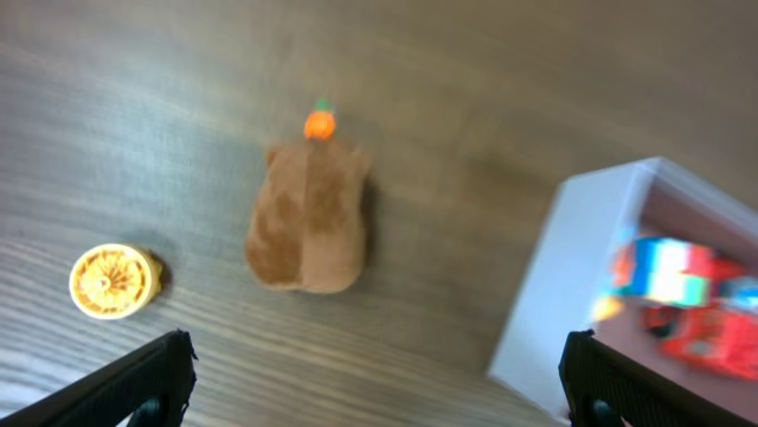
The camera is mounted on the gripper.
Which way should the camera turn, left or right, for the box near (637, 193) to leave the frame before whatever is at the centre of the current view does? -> Left.
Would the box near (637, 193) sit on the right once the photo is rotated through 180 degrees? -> No.
